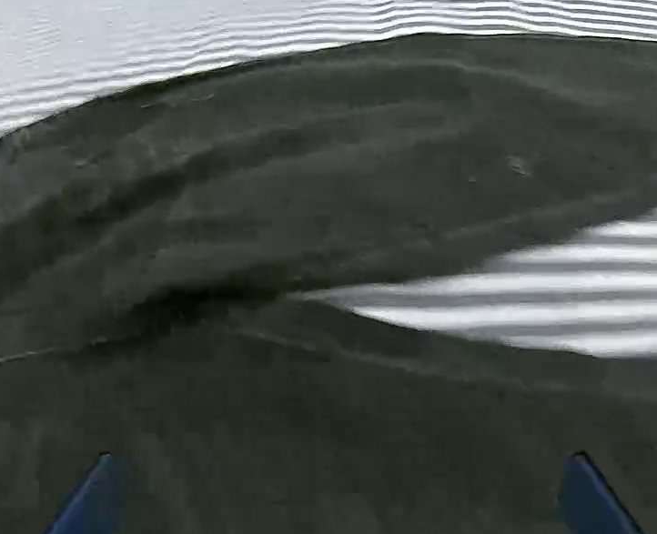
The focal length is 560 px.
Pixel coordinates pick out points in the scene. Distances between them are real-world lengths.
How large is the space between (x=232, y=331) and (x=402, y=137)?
154mm

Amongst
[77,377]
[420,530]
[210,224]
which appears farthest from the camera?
[210,224]

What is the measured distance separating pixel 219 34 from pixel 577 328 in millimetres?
380

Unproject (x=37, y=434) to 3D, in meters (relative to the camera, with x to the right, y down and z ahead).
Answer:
(-0.144, 0.081, 0.240)

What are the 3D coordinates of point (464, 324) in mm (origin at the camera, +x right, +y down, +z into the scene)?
(63, 26, 252)

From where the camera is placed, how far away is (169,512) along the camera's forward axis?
213mm

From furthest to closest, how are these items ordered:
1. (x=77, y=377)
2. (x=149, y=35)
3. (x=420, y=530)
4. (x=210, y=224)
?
1. (x=149, y=35)
2. (x=210, y=224)
3. (x=77, y=377)
4. (x=420, y=530)

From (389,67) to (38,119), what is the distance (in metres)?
0.289

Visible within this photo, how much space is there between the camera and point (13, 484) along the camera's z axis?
22.3 centimetres

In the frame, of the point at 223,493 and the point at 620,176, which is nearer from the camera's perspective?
the point at 223,493

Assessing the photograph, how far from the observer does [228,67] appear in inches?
15.70

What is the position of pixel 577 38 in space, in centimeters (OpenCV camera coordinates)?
(20.1, -18.8, 39.7)

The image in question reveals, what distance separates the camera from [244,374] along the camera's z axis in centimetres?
24.7

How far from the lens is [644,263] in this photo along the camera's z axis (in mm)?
262

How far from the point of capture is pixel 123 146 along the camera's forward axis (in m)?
0.352

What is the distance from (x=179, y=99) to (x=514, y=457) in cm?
31.8

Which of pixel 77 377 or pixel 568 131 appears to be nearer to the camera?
pixel 77 377

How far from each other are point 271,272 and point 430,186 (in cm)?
9.9

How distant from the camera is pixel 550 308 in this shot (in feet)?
0.827

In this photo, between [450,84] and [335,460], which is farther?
[450,84]

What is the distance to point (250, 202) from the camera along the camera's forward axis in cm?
30.9

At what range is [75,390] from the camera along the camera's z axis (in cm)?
25.4

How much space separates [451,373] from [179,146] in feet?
0.728
